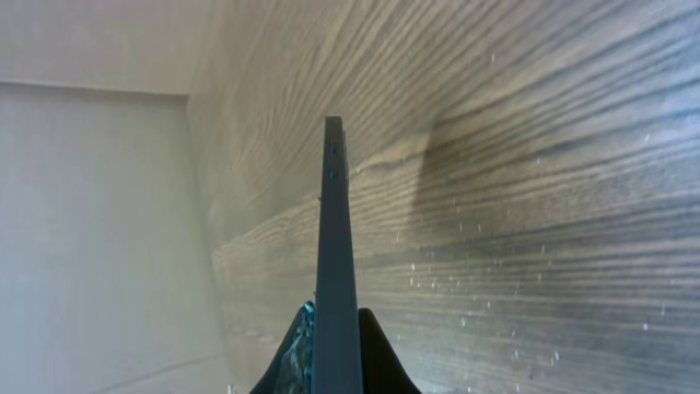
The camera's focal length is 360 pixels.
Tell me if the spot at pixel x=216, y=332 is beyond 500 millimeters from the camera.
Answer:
Yes.
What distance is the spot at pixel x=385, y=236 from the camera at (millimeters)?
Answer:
266 millimeters.
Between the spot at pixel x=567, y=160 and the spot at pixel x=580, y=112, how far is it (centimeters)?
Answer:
2.1 centimeters.
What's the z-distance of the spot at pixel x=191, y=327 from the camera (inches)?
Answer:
31.1 inches.
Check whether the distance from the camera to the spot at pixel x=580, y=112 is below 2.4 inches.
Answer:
No.
